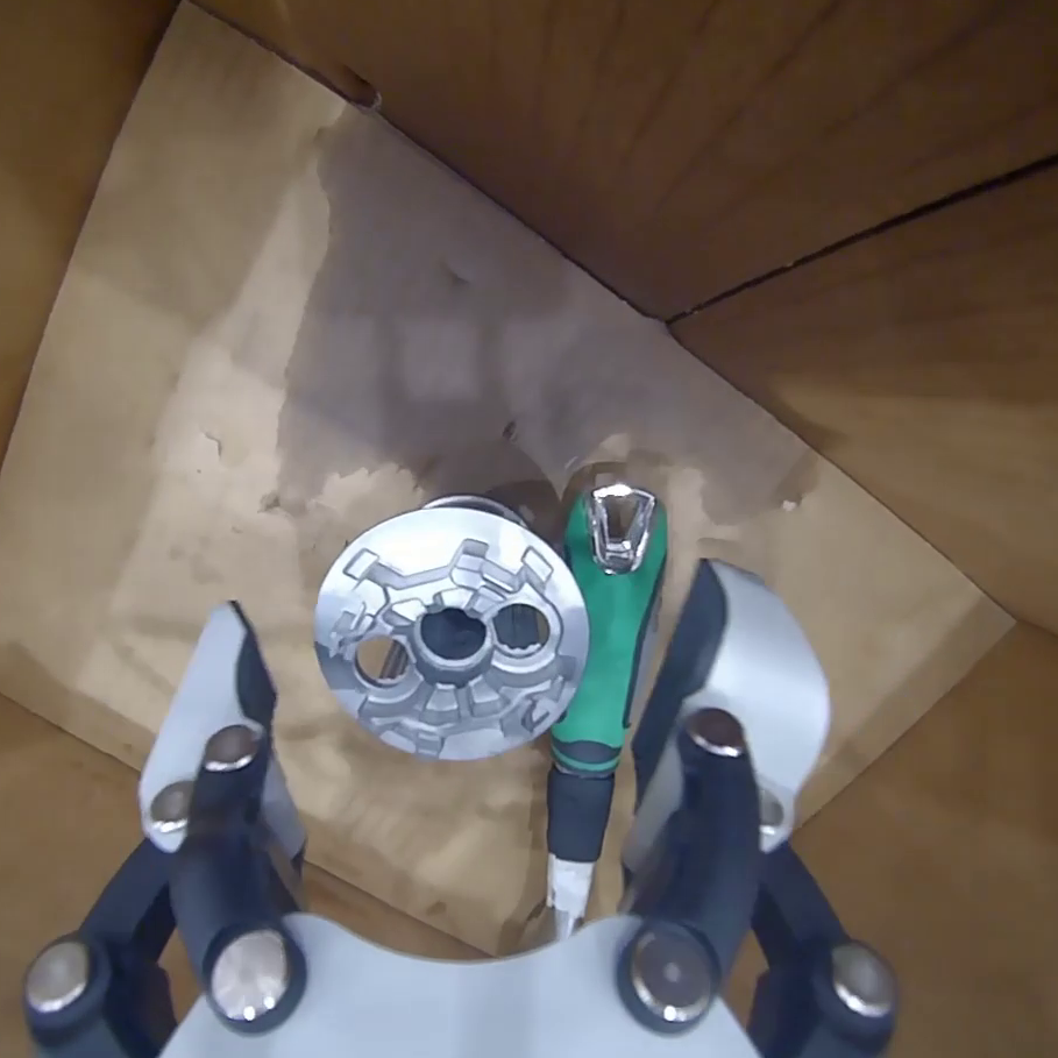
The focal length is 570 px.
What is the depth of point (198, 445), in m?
0.164
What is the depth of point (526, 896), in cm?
21.2
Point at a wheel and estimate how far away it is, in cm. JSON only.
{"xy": [452, 650], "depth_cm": 11.6}
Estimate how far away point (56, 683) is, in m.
0.192
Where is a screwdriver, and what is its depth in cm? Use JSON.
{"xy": [617, 661], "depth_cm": 15.3}
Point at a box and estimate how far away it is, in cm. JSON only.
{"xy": [106, 299], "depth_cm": 14.9}
